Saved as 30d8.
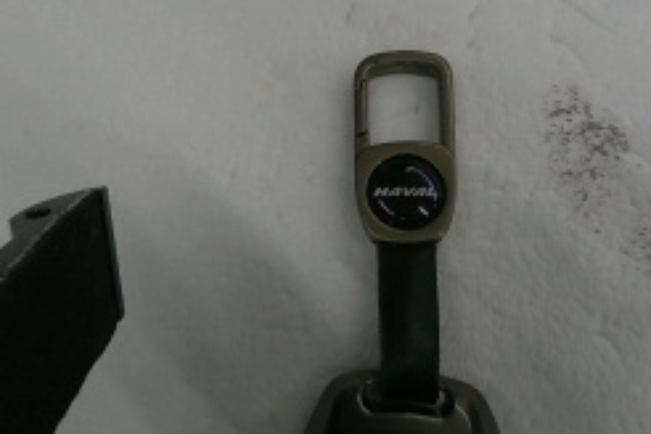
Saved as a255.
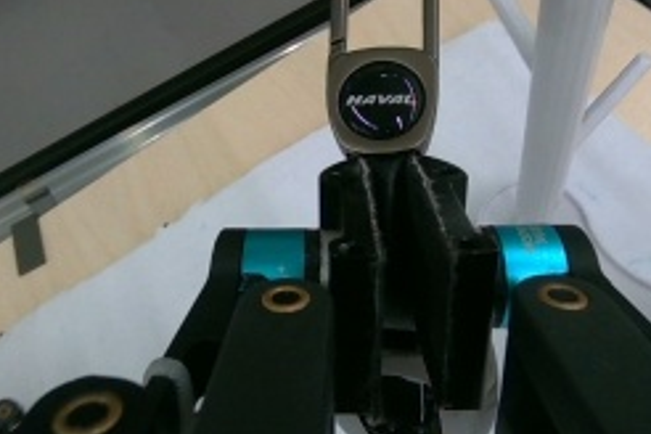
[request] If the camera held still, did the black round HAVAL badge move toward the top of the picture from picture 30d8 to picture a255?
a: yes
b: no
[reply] a: yes
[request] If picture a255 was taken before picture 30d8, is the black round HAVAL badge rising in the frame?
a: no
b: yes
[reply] a: no
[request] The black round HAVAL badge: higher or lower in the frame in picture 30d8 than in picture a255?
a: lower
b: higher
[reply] a: lower
